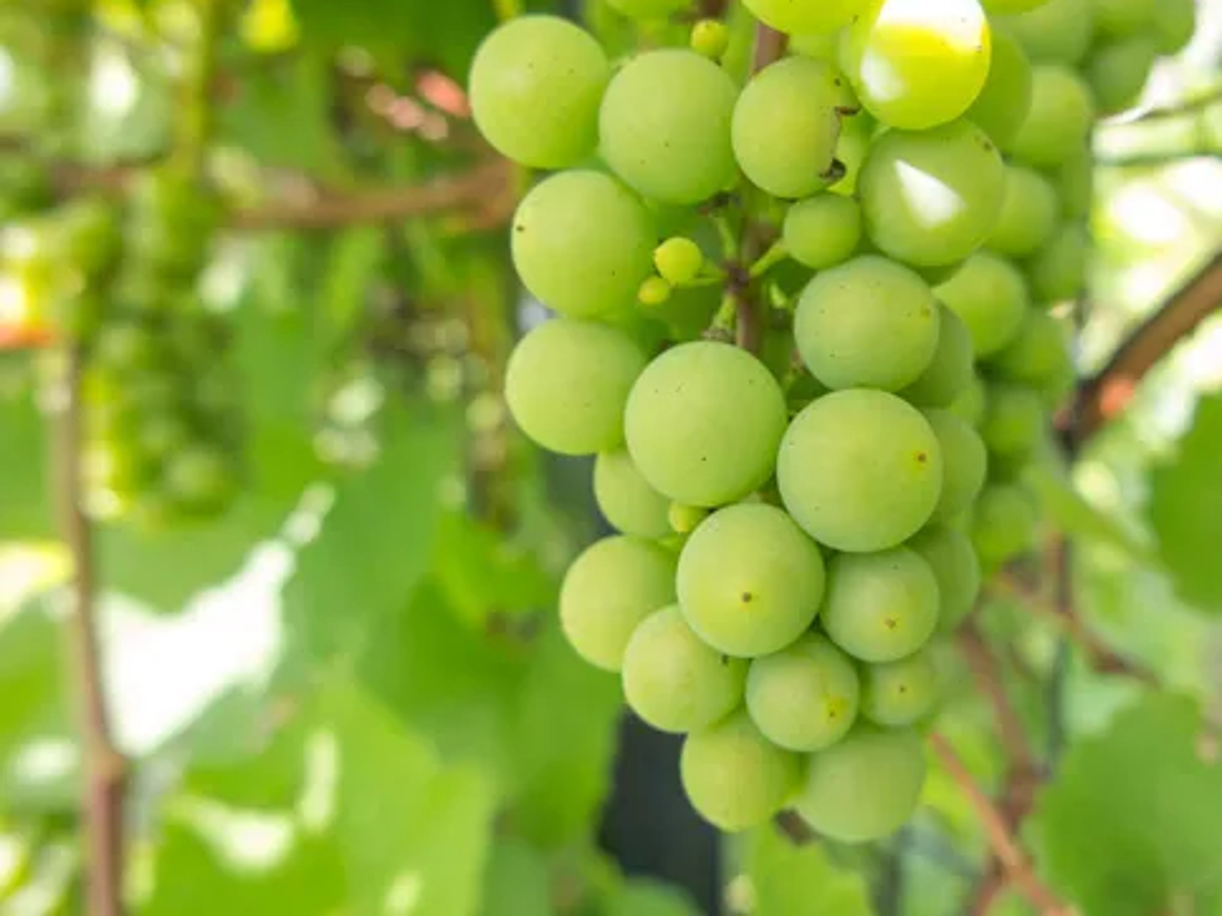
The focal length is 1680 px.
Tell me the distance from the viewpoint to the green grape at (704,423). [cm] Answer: 16cm
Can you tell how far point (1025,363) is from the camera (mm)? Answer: 207mm
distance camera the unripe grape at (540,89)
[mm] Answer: 169mm
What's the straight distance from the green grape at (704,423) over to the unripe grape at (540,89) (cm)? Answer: 4cm
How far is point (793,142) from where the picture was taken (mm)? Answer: 158mm
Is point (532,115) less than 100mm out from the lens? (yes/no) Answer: No
